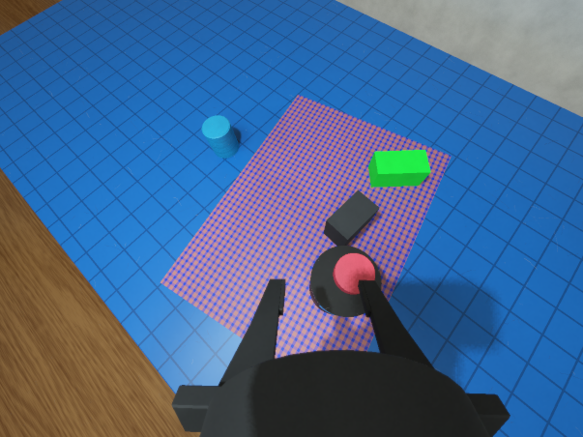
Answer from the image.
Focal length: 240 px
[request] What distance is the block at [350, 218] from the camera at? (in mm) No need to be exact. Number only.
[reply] 295
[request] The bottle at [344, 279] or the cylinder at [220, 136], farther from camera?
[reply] cylinder
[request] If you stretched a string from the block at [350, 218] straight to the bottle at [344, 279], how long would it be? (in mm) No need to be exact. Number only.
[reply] 129
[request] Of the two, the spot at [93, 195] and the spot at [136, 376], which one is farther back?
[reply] spot at [136, 376]
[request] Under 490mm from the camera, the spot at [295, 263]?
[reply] Yes
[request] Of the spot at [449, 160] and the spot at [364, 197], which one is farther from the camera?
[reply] spot at [449, 160]
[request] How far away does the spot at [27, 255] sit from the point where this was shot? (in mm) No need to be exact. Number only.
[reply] 1053
